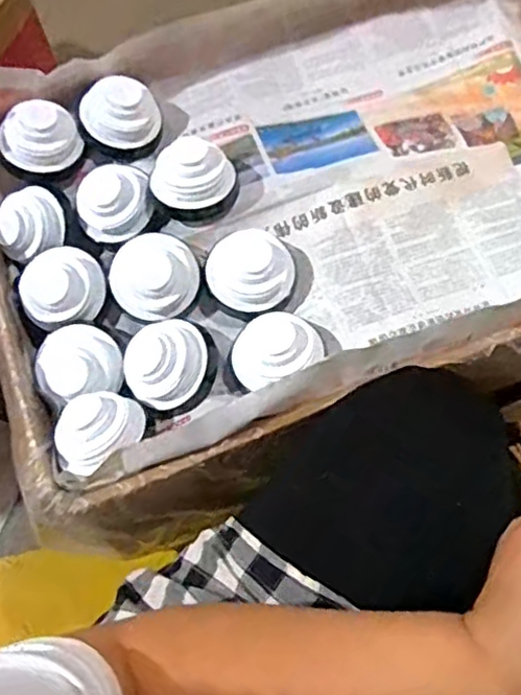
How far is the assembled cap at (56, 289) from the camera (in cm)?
63.8
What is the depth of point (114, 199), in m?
0.660
